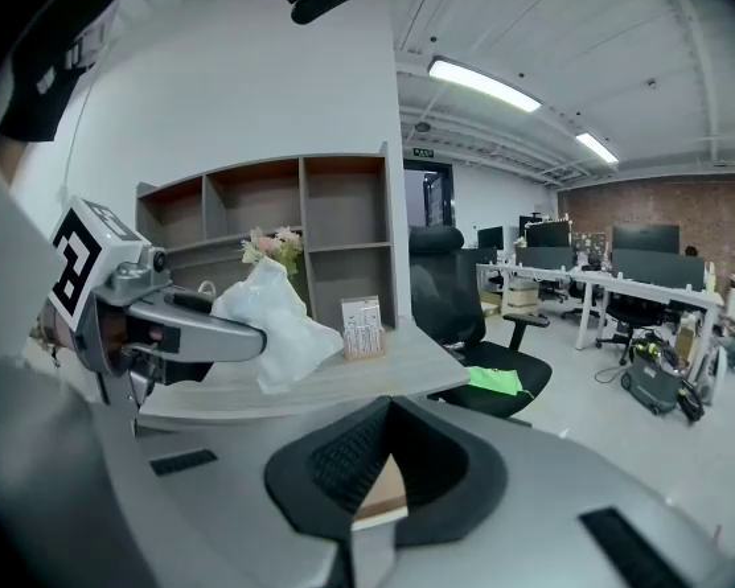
From this vantage point, how far off is the spot at pixel 425,313? A rough figure will do. 101cm
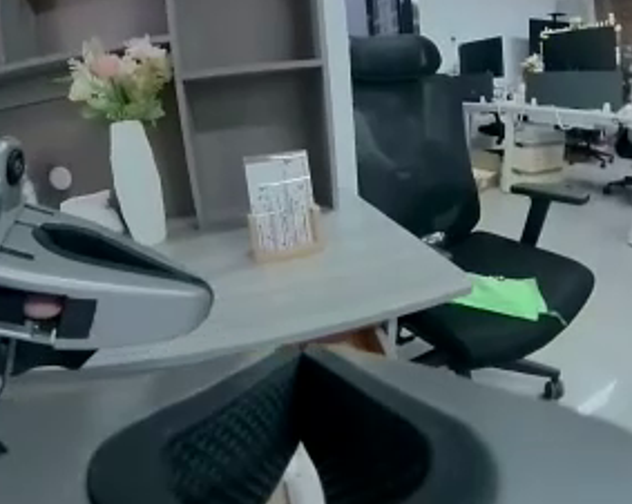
From this vantage point, how far off is the spot at pixel 150,43? A rough figure will do. 42cm
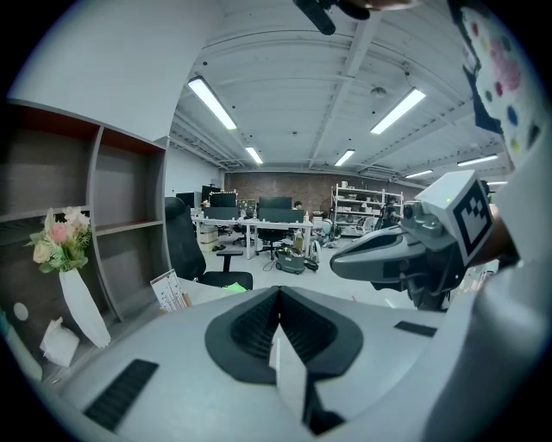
From this vantage point, how far off is the spot at pixel 291,224? A rough figure will do. 231cm
